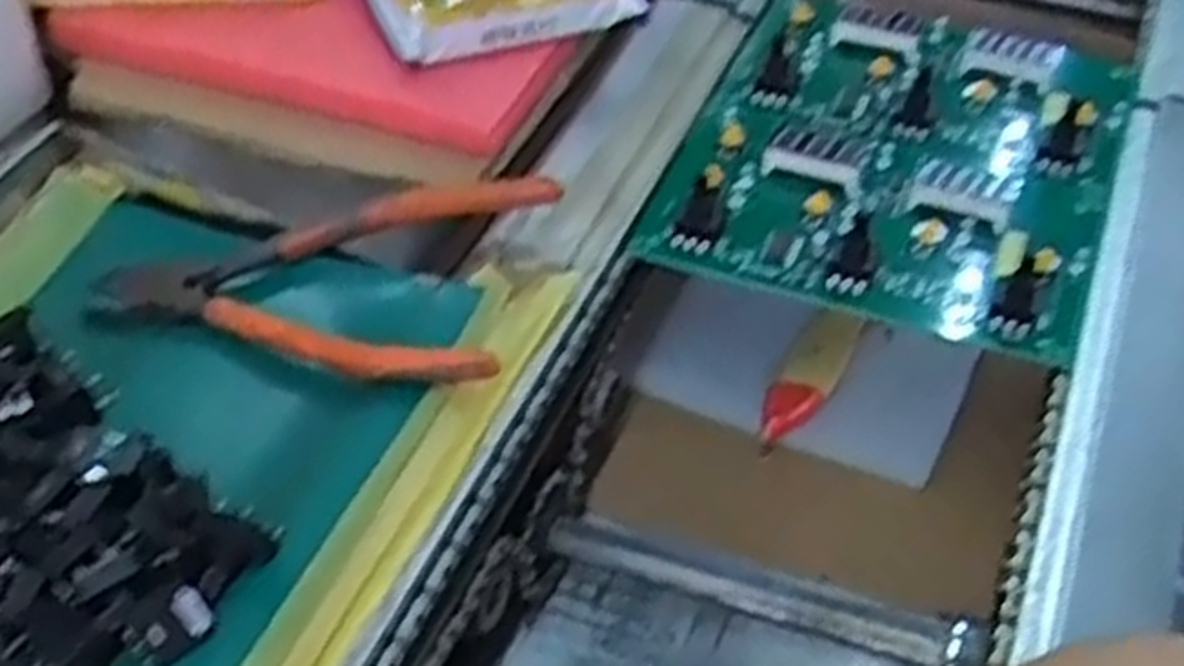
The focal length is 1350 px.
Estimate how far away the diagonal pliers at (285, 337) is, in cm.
46.6
